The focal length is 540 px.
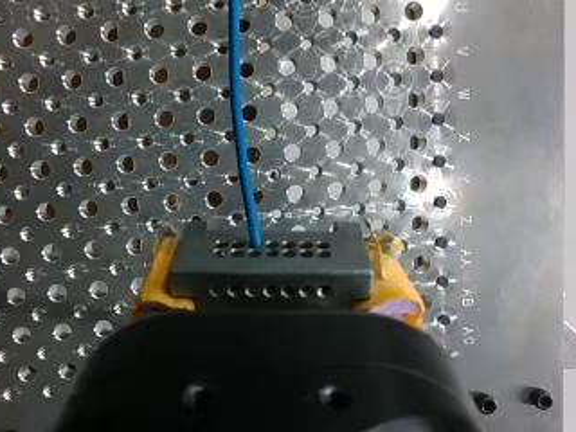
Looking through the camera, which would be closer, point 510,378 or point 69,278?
point 69,278

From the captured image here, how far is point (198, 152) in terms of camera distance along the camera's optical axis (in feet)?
0.84

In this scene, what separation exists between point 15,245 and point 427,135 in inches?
8.06

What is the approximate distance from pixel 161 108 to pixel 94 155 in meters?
0.04

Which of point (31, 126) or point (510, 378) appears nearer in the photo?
point (31, 126)

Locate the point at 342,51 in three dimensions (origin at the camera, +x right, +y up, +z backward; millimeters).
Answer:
(25, 76, -252)

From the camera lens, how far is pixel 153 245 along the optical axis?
0.26 metres

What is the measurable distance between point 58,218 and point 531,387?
25.2 cm

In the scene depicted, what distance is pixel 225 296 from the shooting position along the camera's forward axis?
0.12 m

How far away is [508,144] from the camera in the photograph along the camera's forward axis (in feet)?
0.87

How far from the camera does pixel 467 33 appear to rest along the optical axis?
256 mm

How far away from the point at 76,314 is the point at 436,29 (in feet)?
0.72

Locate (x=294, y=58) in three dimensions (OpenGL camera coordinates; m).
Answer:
(0.003, 0.073, -0.251)

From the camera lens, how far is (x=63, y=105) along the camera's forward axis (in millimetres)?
248

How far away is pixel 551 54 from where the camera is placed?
259mm

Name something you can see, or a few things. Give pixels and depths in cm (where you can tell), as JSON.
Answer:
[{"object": "blue cable", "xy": [238, 116]}, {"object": "black connector", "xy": [267, 261], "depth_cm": 11.8}]

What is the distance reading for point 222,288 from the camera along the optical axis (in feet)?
0.38
